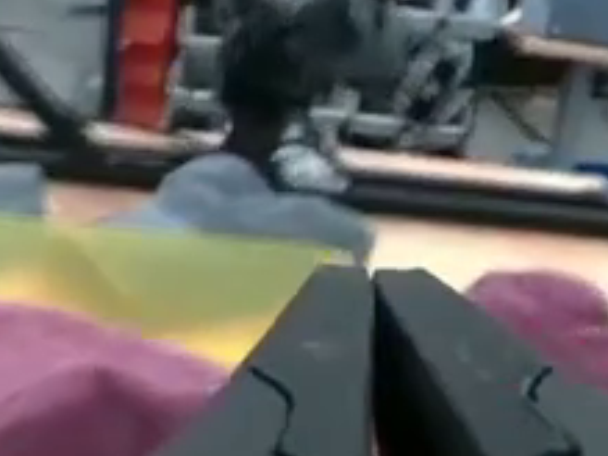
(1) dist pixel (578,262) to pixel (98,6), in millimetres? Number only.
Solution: 2097
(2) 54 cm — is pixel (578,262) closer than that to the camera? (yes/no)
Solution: no
